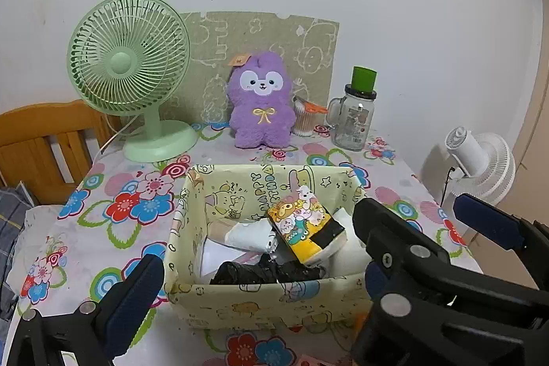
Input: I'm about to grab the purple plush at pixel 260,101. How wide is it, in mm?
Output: The real width of the purple plush at pixel 260,101 is roughly 126 mm.
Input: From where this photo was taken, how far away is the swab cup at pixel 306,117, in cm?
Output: The camera sees the swab cup at pixel 306,117 at a depth of 54 cm.
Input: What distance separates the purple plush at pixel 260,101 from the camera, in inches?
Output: Measured from the camera, the purple plush at pixel 260,101 is 18 in away.
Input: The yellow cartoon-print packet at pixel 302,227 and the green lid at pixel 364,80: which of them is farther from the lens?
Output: Given the yellow cartoon-print packet at pixel 302,227 and the green lid at pixel 364,80, the farther one from the lens is the green lid.
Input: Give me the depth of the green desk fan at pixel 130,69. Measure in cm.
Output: In camera coordinates, the green desk fan at pixel 130,69 has a depth of 30 cm.
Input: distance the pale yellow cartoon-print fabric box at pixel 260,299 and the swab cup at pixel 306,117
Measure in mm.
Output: Measured in 3D, the distance from the pale yellow cartoon-print fabric box at pixel 260,299 to the swab cup at pixel 306,117 is 459 mm.
